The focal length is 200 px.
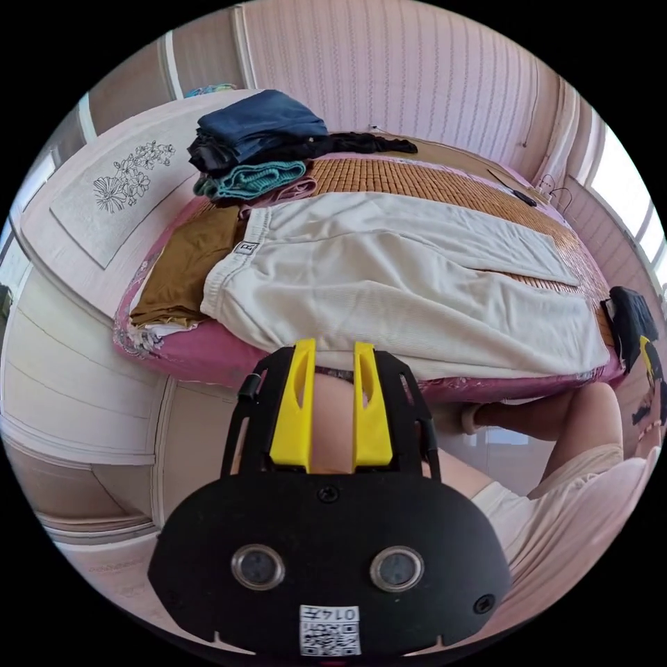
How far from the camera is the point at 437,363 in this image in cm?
25.8

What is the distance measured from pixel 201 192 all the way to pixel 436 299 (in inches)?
25.34

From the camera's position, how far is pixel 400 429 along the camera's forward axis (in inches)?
2.74

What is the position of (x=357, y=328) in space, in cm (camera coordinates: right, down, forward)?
(2.9, -1.7, 25.8)

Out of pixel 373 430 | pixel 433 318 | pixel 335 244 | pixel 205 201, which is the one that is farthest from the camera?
pixel 205 201

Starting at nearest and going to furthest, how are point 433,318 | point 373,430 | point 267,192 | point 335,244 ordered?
point 373,430 < point 433,318 < point 335,244 < point 267,192

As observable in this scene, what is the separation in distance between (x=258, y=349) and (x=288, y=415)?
0.828 feet

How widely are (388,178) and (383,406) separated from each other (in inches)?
29.94

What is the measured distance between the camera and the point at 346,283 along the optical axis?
275 mm

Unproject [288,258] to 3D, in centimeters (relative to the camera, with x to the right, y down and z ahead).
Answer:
(-8.4, -14.7, 32.5)

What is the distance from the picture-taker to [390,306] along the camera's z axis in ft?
0.855

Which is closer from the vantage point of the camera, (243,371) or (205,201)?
(243,371)

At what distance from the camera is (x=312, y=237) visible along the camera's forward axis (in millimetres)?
333

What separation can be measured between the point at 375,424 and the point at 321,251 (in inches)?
12.34

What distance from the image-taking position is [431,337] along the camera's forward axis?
0.834 ft

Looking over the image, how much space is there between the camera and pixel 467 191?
0.522 m

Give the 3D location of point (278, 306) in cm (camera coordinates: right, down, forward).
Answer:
(-8.3, -4.9, 27.5)

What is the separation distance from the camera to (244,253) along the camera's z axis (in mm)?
330

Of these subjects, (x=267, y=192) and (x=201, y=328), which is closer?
(x=201, y=328)

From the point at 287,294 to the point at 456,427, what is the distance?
79.8 cm

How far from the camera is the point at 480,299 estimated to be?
10.81 inches

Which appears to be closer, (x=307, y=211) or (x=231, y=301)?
(x=231, y=301)

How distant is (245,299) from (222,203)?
1.118 ft
